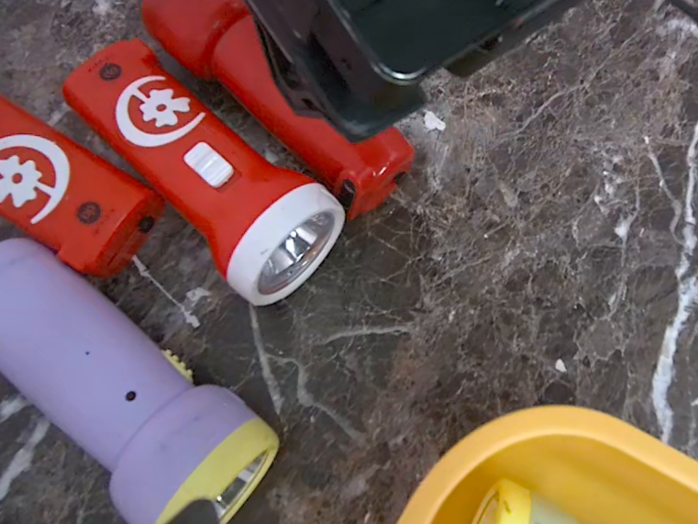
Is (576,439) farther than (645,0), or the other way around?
(645,0)

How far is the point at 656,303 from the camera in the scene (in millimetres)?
255

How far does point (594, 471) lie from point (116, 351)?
16.7 centimetres

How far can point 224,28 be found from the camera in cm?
26.5

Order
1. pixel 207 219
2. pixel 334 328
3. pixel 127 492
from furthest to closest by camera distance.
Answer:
pixel 334 328 > pixel 207 219 > pixel 127 492

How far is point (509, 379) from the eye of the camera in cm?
25.6

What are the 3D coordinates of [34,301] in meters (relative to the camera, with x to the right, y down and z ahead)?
(-0.100, 0.010, 0.248)

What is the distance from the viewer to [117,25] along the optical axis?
0.311m

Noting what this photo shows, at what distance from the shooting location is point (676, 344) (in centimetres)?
25.1

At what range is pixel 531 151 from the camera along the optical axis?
0.276 metres

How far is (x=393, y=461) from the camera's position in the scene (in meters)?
0.256

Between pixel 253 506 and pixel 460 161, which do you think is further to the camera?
pixel 460 161

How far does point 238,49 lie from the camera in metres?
0.263

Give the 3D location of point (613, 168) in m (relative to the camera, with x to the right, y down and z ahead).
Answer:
(0.124, -0.041, 0.270)

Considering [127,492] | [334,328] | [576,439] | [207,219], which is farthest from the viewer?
[334,328]

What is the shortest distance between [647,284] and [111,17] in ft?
0.887

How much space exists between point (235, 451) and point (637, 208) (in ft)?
0.616

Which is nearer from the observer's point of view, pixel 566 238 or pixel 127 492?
pixel 127 492

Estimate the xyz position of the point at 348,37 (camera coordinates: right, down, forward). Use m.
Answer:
(0.000, -0.037, 0.110)

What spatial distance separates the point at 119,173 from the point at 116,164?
0.029 meters

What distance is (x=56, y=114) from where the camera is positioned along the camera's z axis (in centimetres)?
30.2

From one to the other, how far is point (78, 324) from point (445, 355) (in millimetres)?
130
